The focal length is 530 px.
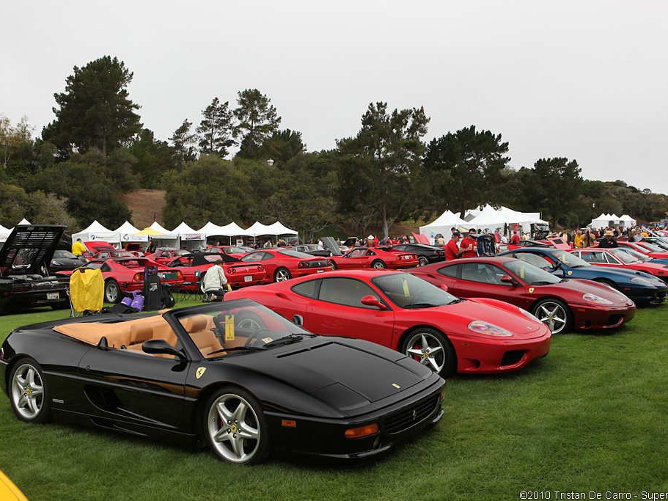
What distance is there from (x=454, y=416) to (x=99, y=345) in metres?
3.10

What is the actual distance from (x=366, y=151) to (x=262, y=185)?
50.7 feet

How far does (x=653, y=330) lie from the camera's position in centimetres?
831

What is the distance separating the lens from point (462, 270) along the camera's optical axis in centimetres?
907

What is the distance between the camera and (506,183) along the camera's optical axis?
68.5 meters

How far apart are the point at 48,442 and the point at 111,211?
65556mm

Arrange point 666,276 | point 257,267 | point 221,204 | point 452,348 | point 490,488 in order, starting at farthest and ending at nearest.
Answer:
point 221,204, point 257,267, point 666,276, point 452,348, point 490,488

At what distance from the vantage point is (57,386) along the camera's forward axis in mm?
4562

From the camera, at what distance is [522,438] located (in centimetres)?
405

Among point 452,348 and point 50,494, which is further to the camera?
point 452,348

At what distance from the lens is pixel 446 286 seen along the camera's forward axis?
8.96 metres

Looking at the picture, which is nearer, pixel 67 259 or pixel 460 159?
pixel 67 259

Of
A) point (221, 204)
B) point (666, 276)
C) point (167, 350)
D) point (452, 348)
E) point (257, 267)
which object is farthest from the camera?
point (221, 204)

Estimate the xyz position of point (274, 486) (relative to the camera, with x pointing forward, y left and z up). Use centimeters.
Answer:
(336, 37, -149)

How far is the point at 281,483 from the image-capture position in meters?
3.40

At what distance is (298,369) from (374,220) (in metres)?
64.6

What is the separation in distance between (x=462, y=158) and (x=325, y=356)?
2730 inches

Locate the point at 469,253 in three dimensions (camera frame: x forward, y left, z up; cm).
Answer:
(1552, -395, -8)

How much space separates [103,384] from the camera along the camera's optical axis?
429cm

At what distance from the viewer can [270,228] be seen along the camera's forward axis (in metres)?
41.1

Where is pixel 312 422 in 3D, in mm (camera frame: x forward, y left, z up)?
(3445, 142, -1116)

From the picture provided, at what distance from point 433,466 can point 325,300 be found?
3501mm
